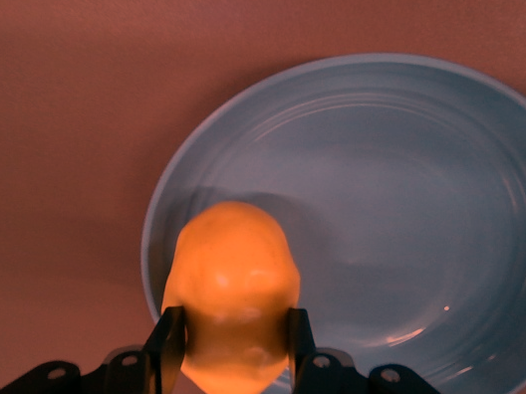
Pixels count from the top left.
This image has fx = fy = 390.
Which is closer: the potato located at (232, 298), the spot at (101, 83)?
potato located at (232, 298)

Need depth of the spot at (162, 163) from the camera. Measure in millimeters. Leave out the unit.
183

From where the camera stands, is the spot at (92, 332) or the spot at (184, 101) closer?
spot at (184, 101)

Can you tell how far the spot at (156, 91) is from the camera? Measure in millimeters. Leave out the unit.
170

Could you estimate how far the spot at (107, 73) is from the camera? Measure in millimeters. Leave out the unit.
169

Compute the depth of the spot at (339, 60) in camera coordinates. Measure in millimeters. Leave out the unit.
136

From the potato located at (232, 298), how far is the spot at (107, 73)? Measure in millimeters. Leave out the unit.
112

